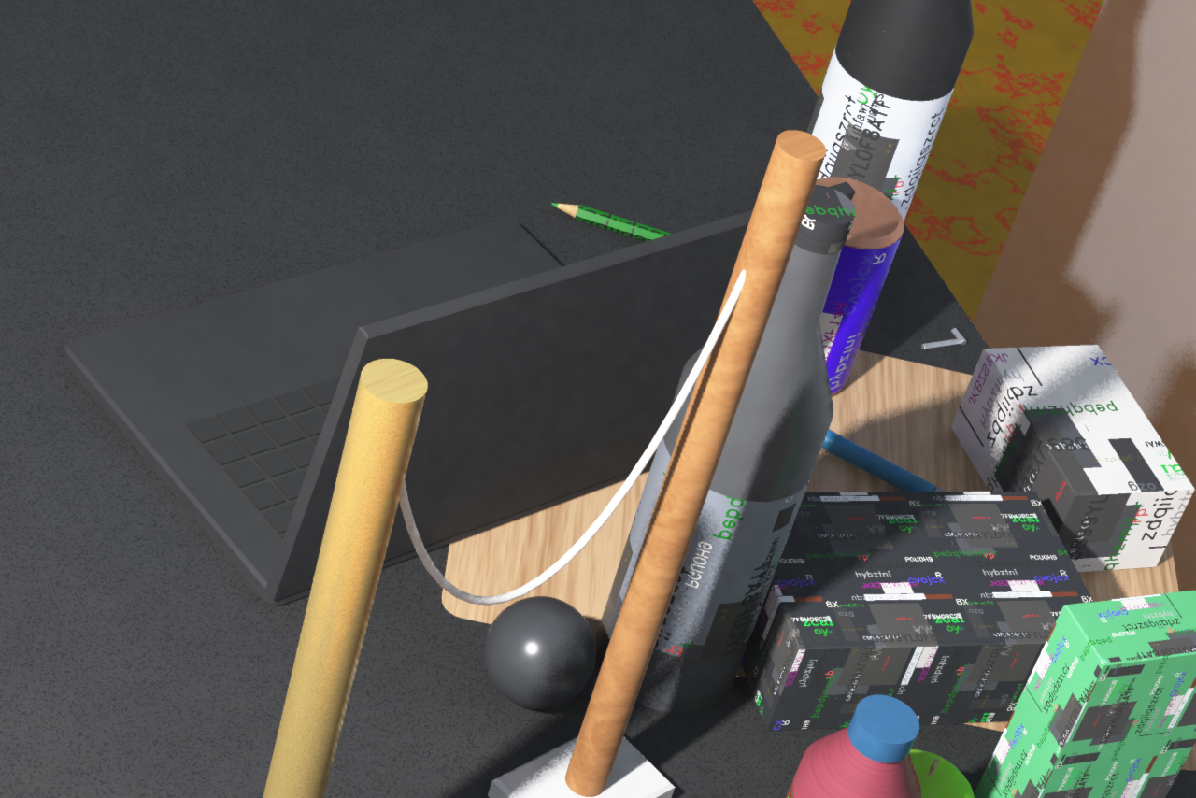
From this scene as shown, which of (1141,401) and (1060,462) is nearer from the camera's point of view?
(1060,462)

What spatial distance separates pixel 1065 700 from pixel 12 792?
1.627ft

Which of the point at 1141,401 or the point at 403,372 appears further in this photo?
the point at 1141,401

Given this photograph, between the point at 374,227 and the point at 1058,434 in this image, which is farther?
the point at 374,227

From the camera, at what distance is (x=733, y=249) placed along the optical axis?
1.41m

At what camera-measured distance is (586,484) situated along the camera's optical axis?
151.2 centimetres

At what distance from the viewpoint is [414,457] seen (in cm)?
136.9

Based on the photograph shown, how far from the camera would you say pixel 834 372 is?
1.62m

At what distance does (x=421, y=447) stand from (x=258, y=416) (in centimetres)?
15.8

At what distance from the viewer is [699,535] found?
4.373 feet

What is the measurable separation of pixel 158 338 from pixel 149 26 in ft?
1.09

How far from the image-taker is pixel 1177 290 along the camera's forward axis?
207.5cm

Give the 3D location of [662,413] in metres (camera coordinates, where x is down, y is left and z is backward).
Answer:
(0.008, -0.036, -1.504)

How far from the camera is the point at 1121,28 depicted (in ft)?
6.96

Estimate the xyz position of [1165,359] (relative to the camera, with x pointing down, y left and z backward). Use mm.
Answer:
(-30, -435, -2094)

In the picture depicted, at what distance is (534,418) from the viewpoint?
1416 millimetres

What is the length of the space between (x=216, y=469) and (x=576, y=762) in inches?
10.63
